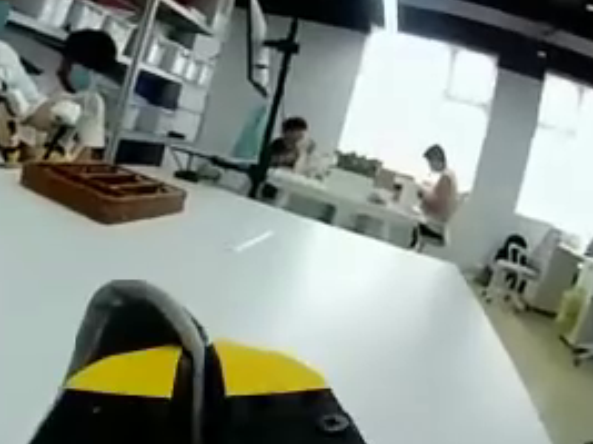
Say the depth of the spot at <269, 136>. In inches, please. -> Around 76.4 in.
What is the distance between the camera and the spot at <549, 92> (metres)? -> Around 5.389 m.
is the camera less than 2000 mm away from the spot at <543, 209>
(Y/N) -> N.
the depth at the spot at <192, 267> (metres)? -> Around 0.768 m.
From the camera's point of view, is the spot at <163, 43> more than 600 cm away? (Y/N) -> N.
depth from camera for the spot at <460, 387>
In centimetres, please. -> Around 59.7 cm.
